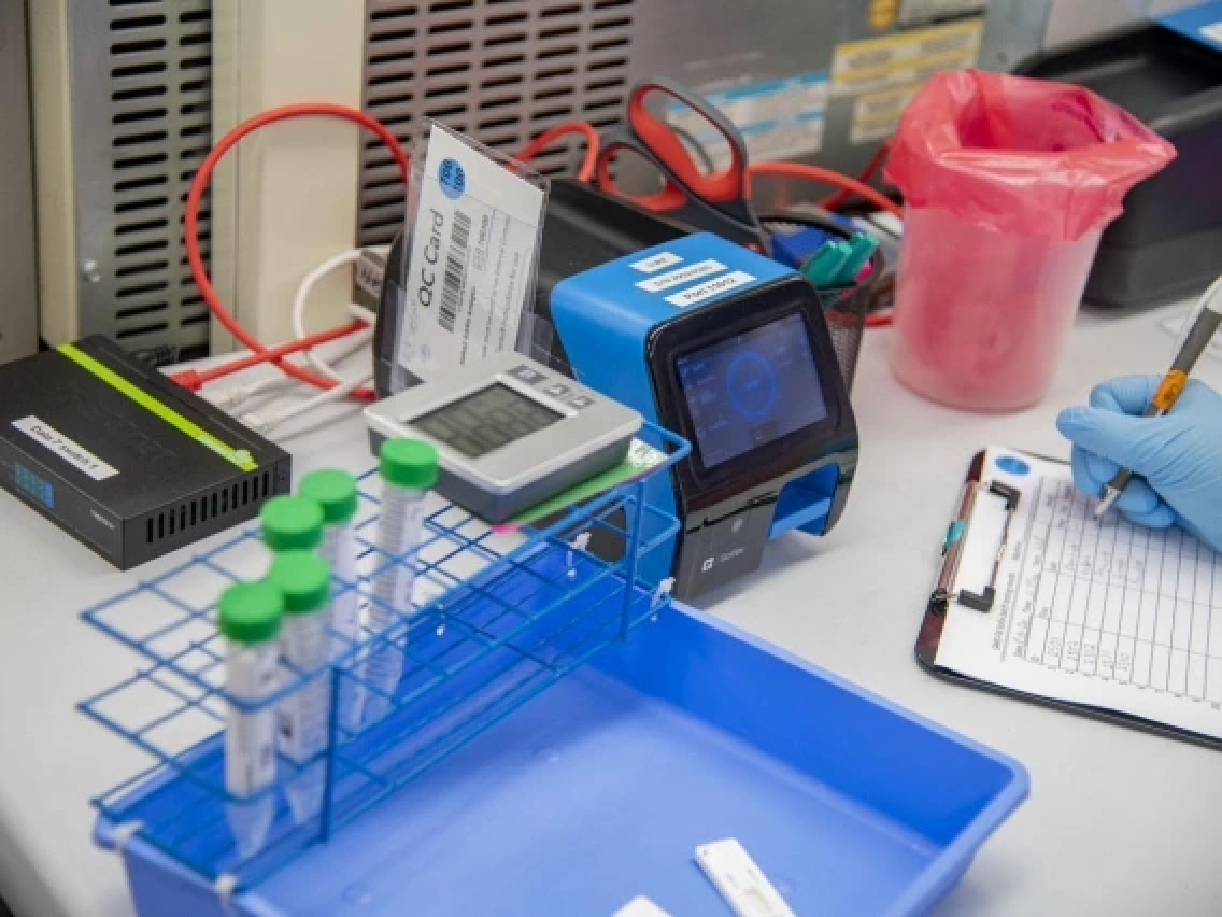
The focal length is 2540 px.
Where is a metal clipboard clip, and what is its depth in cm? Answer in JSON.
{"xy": [958, 547], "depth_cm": 128.8}
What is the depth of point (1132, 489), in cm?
131.4
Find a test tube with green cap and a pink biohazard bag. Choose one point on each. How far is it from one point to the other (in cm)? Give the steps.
Test tube with green cap: at (396, 558), depth ≈ 102.9 cm
Pink biohazard bag: at (1003, 229), depth ≈ 136.3 cm
Difference across the image ≈ 34.0 cm
Depth difference = 136.3 - 102.9 = 33.4 cm
Straight-line distance = √(difference across the image² + depth difference²) = √(34.0² + 33.4²) = 47.7 cm
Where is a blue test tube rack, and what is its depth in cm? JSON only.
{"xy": [442, 683], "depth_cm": 107.2}
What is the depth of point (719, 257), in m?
1.254
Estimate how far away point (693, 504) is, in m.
1.192
